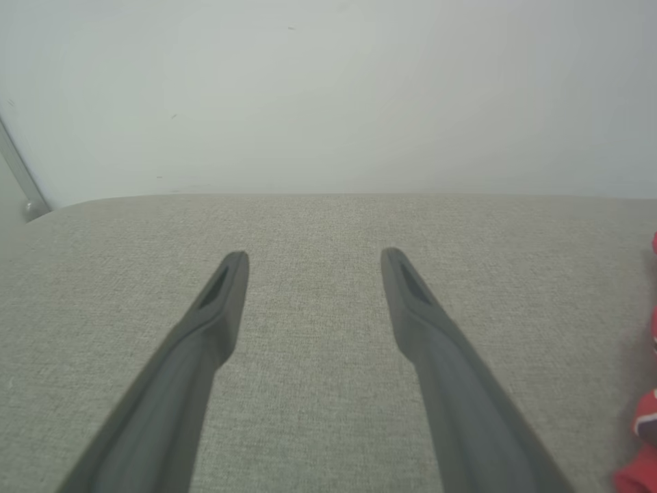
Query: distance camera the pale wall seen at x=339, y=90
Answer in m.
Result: It's about 0.500 metres away.
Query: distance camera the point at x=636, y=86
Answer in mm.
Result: Depth: 450 millimetres.
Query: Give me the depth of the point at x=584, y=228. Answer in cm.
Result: It's about 29.3 centimetres away.
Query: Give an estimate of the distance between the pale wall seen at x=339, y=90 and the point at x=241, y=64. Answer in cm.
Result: Around 15.3 centimetres.
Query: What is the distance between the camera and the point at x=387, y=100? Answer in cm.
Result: It's about 50.1 centimetres away.
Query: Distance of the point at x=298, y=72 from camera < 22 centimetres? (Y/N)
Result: N
